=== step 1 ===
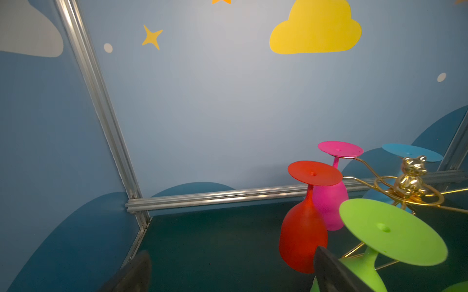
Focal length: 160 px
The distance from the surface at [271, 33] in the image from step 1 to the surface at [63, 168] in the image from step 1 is 0.590 m.
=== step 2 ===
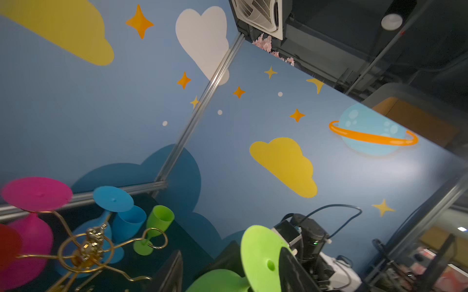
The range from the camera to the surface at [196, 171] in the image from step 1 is 0.585 m.
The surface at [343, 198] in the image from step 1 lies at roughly 0.333 m from the camera.
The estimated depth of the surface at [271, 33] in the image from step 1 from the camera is 0.432 m.
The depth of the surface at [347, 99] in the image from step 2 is 0.702 m.
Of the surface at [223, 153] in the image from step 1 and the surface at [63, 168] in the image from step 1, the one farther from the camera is the surface at [223, 153] in the image from step 1.
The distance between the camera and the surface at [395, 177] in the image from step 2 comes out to 0.653 m.
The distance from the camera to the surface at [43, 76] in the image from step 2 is 0.361 m.
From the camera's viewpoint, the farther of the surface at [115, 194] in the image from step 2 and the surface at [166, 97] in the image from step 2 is the surface at [166, 97] in the image from step 2.
